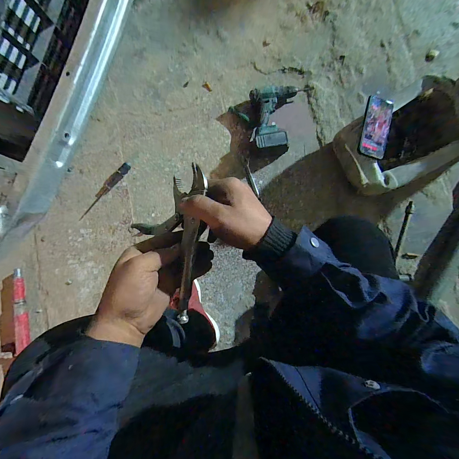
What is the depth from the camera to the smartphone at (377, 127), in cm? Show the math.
Opposite edges: (381, 98), (370, 158)
True size across the line of sight ≈ 16.3 cm
Size in the image = √((381 − 370)² + (158 − 98)²) = 61 px
Focal length ≈ 230 px
Distance = focal length × true size ÷ size in the image = 230 × 16.3 ÷ 61 = 61.5 cm
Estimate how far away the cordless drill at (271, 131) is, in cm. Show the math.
Opposite edges: (278, 86), (278, 148)
True size across the line of sight ≈ 20.7 cm
Size in the image = 148 − 86 = 62 px
Distance = focal length × true size ÷ size in the image = 230 × 20.7 ÷ 62 = 76.8 cm
